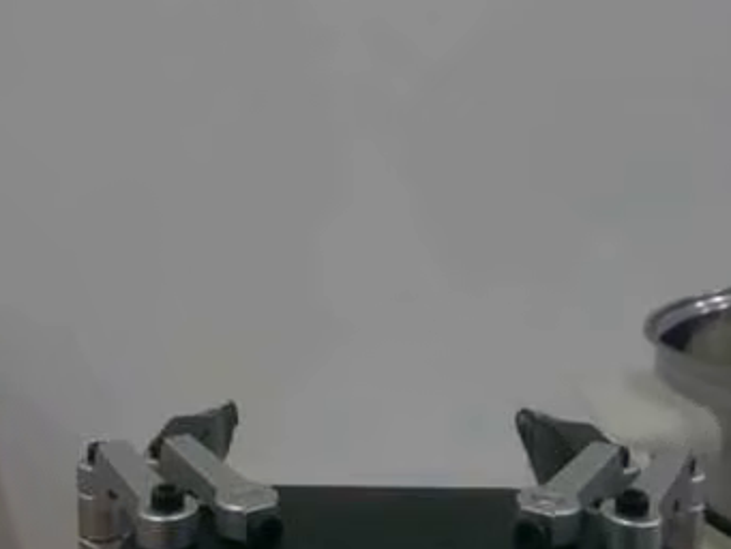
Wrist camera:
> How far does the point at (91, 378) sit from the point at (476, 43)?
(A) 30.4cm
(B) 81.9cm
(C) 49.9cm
(C)
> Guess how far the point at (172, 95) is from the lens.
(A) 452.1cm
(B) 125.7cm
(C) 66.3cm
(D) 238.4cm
(C)
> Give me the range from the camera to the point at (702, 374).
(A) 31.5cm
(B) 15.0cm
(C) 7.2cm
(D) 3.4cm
(A)
